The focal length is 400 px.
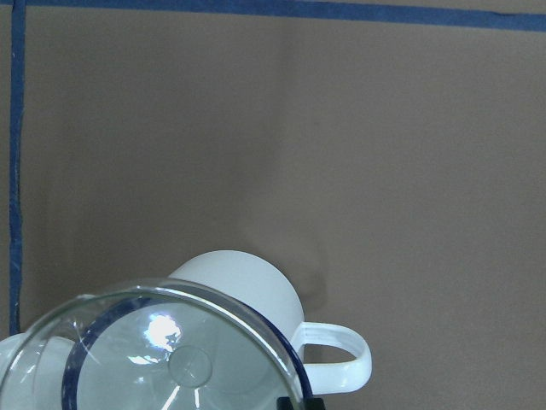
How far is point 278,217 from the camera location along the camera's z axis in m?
0.253

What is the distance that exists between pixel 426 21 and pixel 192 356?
22.2cm

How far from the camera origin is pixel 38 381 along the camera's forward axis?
7.23 inches

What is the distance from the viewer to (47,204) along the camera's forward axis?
0.887 feet

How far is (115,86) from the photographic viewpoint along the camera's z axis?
0.836 feet

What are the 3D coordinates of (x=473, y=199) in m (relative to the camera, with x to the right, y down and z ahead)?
(0.121, -0.004, 0.239)

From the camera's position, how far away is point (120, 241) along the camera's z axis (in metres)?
0.267

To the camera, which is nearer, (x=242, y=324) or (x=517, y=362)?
(x=242, y=324)

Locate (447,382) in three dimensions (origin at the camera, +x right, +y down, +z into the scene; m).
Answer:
(0.112, 0.113, 0.254)

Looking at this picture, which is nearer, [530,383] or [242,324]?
[242,324]

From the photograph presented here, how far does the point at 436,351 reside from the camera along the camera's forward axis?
0.253 m

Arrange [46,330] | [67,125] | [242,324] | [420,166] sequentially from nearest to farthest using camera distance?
[242,324], [46,330], [420,166], [67,125]

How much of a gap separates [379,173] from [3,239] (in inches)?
10.22

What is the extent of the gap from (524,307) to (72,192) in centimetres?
30.0

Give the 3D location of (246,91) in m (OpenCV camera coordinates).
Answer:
(-0.017, -0.071, 0.246)

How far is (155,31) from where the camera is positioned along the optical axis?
24.8 centimetres

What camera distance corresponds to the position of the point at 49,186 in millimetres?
268

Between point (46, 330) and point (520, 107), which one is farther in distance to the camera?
point (520, 107)

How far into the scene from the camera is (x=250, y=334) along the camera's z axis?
16.8 cm

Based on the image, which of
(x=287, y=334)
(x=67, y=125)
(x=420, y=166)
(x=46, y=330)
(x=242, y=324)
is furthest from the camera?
(x=67, y=125)

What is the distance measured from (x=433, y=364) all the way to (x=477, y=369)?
2.7 centimetres

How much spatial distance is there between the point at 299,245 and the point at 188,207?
77 millimetres

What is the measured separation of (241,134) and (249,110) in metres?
0.016
